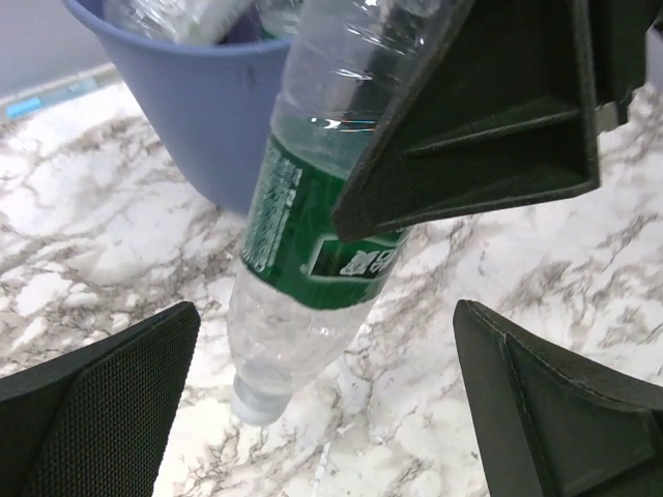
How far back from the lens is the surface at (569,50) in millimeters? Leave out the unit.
108

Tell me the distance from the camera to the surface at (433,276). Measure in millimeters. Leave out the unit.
506

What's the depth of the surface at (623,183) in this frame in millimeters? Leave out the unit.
564

